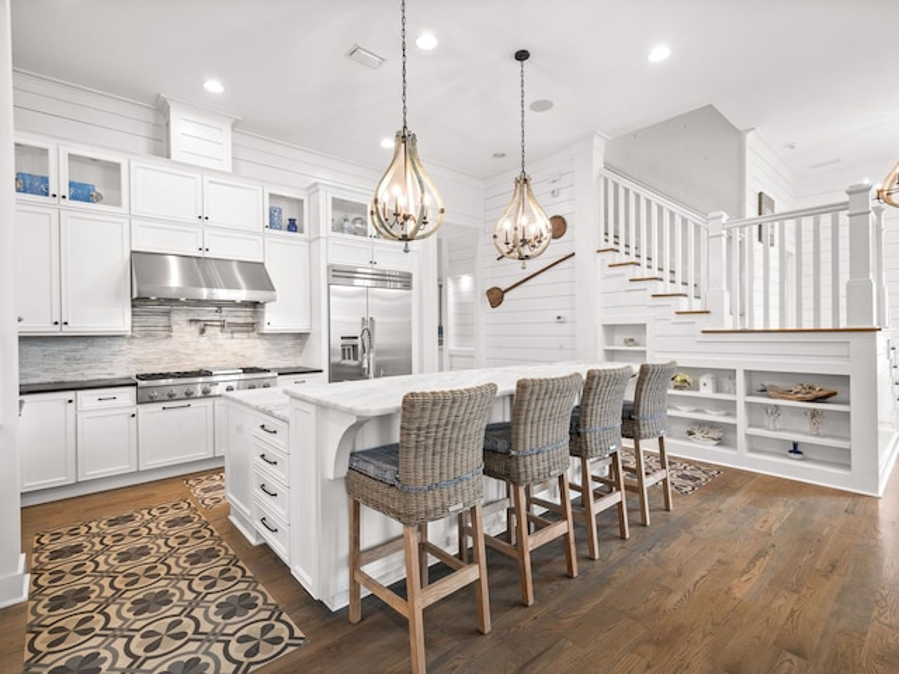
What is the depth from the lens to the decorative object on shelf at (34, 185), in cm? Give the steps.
Edge pixels: (15, 182), (49, 186)
True span across the view ≈ 26.9 cm
Apparent span = sqrt((49 - 15)^2 + (186 - 182)^2) = 34 px
Focal length ≈ 460 px
Depth = focal length * true span / apparent span = 460 * 26.9 / 34 = 363.9 cm
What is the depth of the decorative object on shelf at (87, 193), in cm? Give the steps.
Edge pixels: (68, 191), (102, 196)
True span across the view ≈ 29.1 cm
Apparent span = sqrt((102 - 68)^2 + (196 - 191)^2) = 34 px
Depth = focal length * true span / apparent span = 460 * 29.1 / 34 = 393.7 cm
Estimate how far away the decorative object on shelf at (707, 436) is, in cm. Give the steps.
Edge pixels: (686, 430), (722, 438)
True span across the view ≈ 35.9 cm
Apparent span = sqrt((722 - 686)^2 + (438 - 430)^2) = 37 px
Depth = focal length * true span / apparent span = 460 * 35.9 / 37 = 446.3 cm
